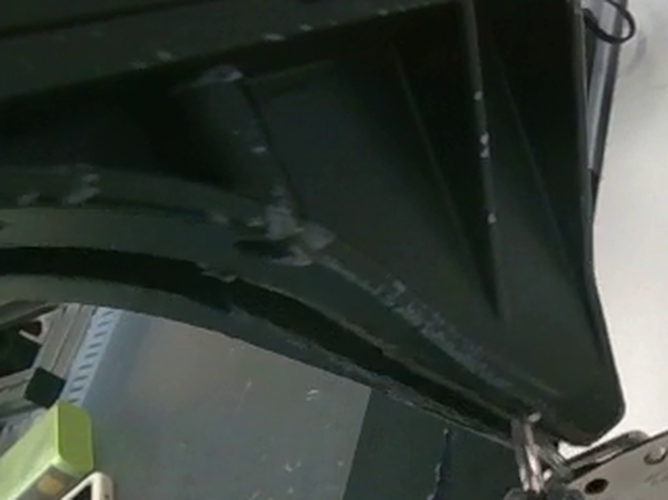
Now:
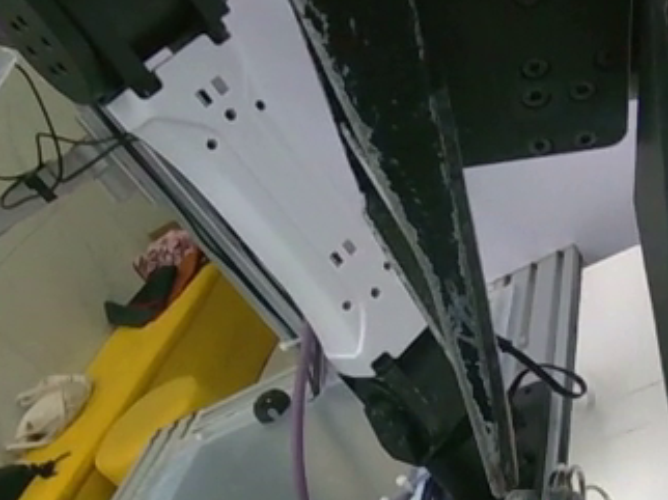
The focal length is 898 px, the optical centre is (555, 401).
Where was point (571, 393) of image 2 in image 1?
[621, 25]
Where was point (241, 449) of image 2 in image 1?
hidden
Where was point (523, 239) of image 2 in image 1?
out of view
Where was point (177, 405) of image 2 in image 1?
hidden
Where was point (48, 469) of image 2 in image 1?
hidden
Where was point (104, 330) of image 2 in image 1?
out of view
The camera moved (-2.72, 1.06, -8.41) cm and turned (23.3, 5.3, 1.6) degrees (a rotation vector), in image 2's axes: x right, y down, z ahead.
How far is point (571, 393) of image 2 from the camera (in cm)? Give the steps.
In image 1: (621, 25)
Lens distortion: small
Without the rotation = (621, 25) rotated by (-23.3, -5.3, -1.6) degrees = (530, 410)
Disparity in x = 530 − 571 = -41 px
Pixels from centre = 530 − 555 = -25 px
Depth = (focal length × move right − pixels from centre × move ahead) / disparity = (898 × (-2.72) − (-25) × (-8.41)) / (-41) = (-2442.56 − 210.25) / (-41) = -2652.81 / (-41) = 64.7 cm
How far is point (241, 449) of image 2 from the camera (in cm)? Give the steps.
In image 1: hidden, so can't triangulate
Depth by eye ≈ 90.9 cm
